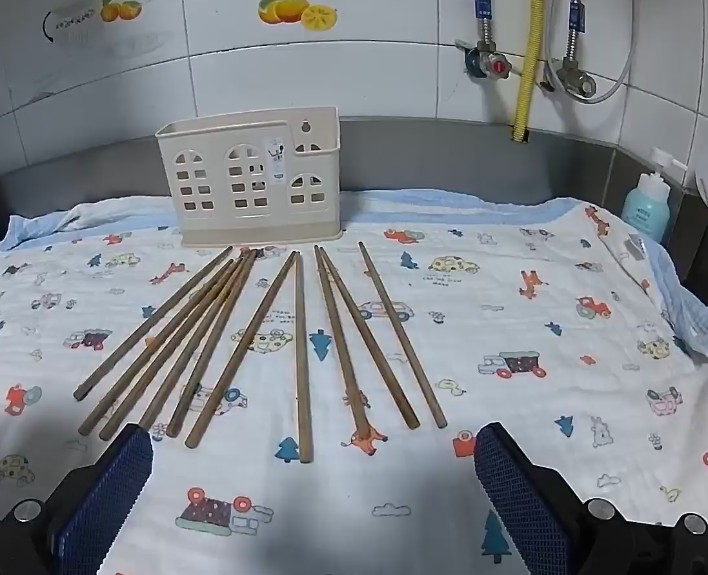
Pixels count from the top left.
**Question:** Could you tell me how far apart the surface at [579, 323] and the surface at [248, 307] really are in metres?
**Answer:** 0.316

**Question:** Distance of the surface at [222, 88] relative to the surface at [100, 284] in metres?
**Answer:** 0.304

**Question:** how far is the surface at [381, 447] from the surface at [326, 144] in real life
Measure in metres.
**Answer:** 0.333

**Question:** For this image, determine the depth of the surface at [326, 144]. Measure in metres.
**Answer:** 0.435

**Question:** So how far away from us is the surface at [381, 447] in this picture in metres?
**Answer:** 0.241

